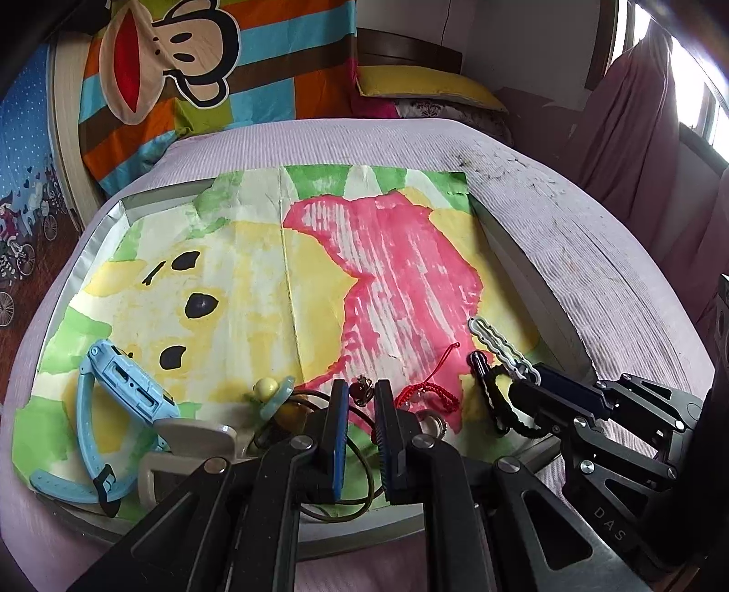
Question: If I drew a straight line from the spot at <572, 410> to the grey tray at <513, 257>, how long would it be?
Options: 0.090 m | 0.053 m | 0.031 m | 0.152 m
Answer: 0.152 m

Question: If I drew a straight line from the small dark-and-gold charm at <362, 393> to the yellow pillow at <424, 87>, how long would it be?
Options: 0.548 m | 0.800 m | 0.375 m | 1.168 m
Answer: 1.168 m

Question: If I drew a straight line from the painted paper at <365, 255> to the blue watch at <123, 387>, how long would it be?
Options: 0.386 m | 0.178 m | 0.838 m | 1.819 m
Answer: 0.178 m

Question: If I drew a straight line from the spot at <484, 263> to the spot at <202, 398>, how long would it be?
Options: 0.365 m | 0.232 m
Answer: 0.232 m

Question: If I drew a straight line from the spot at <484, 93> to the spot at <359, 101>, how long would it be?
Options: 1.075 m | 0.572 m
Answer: 0.572 m

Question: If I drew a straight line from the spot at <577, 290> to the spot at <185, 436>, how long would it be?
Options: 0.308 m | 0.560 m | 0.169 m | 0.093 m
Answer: 0.308 m

